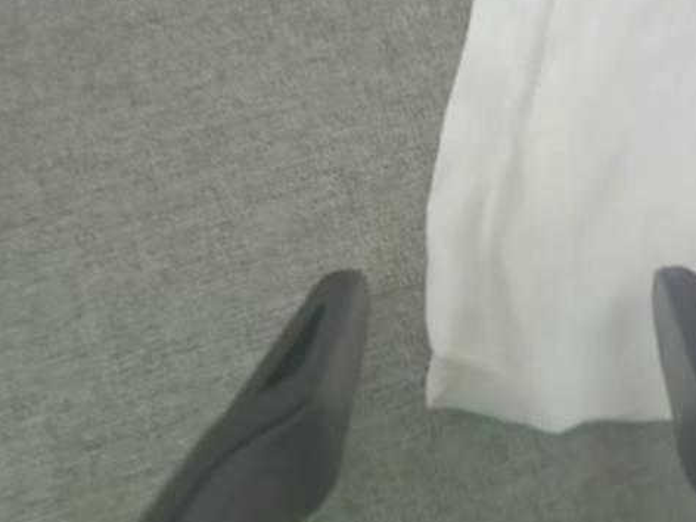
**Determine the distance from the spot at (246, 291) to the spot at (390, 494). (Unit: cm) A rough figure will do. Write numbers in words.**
five centimetres

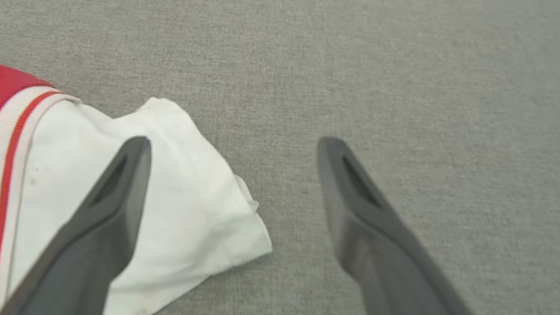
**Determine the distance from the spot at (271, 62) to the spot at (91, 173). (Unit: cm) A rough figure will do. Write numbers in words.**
fourteen centimetres

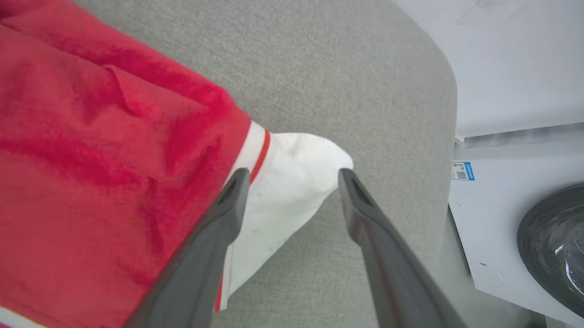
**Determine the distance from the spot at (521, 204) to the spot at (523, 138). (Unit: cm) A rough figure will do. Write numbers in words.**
twenty-one centimetres

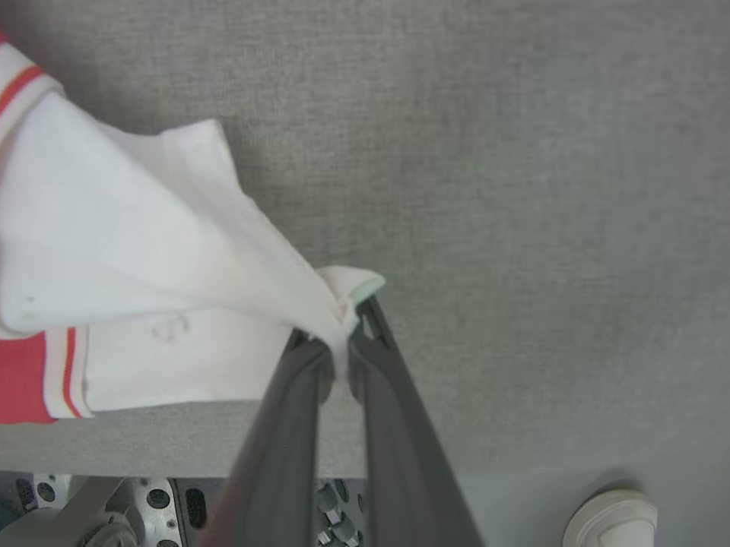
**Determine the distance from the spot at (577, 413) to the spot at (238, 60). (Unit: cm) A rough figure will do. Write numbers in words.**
nineteen centimetres

